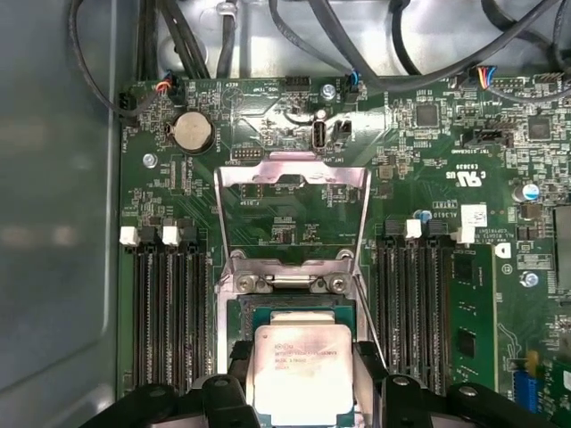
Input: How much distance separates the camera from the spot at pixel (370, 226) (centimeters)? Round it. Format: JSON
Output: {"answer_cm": 18}
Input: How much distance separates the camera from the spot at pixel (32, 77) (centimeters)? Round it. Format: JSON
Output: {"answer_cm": 13}
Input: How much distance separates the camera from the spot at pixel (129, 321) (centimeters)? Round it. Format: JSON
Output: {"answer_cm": 18}
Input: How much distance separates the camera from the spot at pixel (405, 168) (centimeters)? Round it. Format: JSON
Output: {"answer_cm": 18}
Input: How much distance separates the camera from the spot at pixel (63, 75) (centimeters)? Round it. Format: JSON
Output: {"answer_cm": 15}
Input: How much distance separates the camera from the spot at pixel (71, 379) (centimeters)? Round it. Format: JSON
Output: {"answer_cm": 15}
